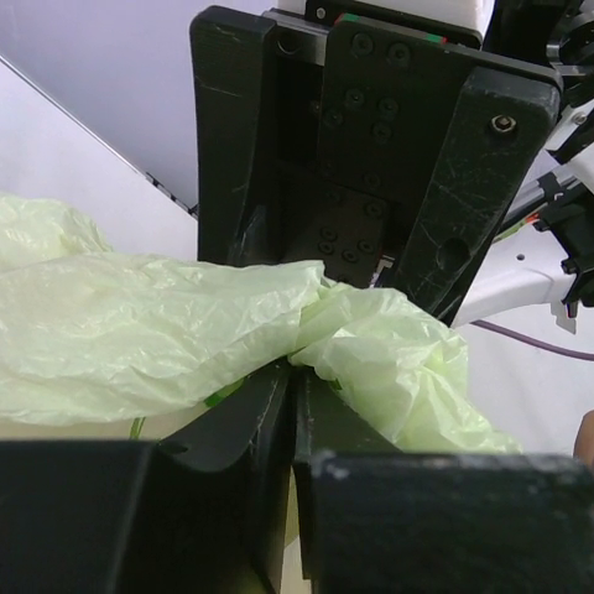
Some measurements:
The side of the gripper that the plastic bag at [48, 328] is on is the left.
